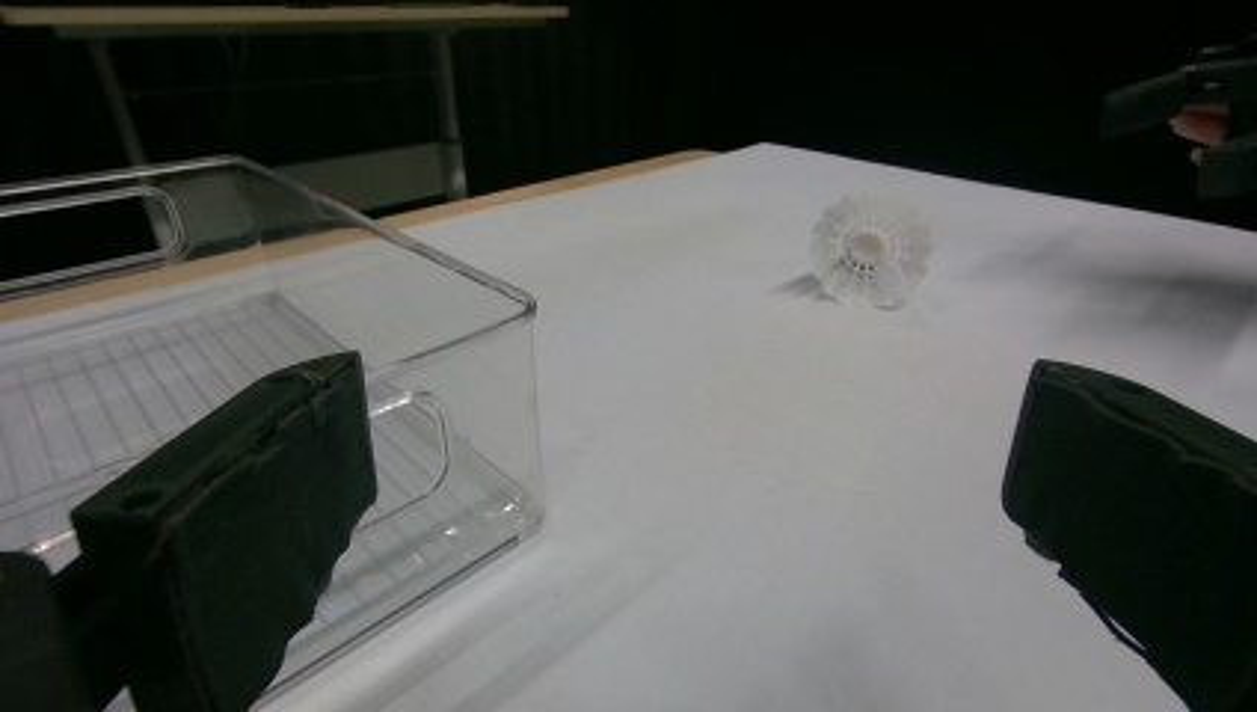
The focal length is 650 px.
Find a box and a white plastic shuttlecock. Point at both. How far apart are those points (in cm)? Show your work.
Box: at (194, 274), depth ≈ 36.1 cm
White plastic shuttlecock: at (870, 232), depth ≈ 36.2 cm
Gap in the image plane ≈ 38.2 cm
Depth gap = 36.2 − 36.1 = 0.1 cm
Straight-line distance = √(gap in the image plane² + depth gap²) = √(38.2² + 0.1²) = 38.2 cm
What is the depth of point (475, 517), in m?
0.189
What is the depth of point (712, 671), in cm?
16.6
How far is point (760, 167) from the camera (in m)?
0.639
